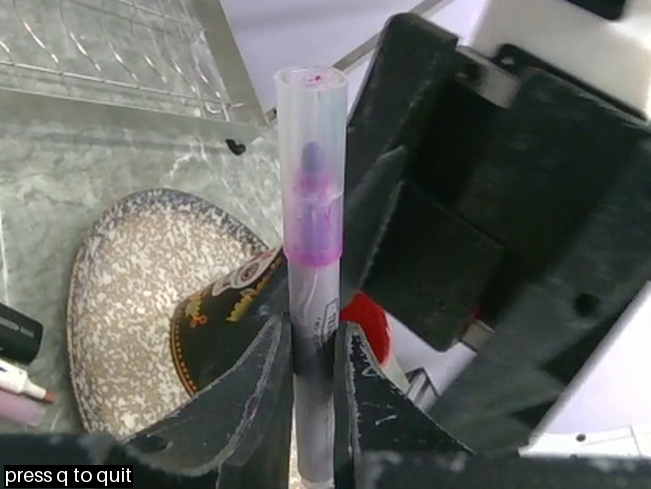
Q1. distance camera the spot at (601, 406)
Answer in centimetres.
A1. 70.2 cm

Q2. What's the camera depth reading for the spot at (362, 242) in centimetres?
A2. 19.4 cm

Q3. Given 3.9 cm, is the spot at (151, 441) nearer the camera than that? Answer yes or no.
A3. no

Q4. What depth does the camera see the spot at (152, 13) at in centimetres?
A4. 61.4 cm

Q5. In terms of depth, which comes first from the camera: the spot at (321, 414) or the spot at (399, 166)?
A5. the spot at (321, 414)

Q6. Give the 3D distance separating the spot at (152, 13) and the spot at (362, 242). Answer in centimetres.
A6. 51.2 cm

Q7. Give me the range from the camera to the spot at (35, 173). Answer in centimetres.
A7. 39.1 cm

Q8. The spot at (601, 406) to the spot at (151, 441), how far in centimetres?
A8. 73.4 cm

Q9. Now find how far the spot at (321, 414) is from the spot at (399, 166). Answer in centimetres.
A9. 7.5 cm

